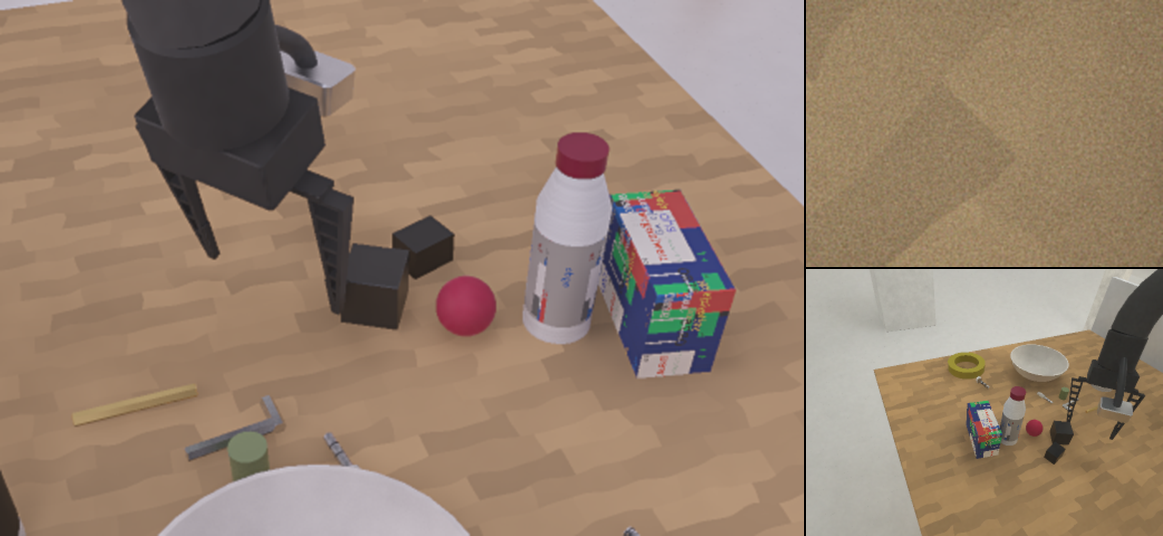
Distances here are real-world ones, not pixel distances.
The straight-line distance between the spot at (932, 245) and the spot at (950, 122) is one inch.
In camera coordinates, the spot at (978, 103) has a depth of five inches.
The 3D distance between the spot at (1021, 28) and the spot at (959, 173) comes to one inch.
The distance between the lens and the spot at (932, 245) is five inches.
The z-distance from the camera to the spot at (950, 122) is five inches.
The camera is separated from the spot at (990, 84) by five inches.
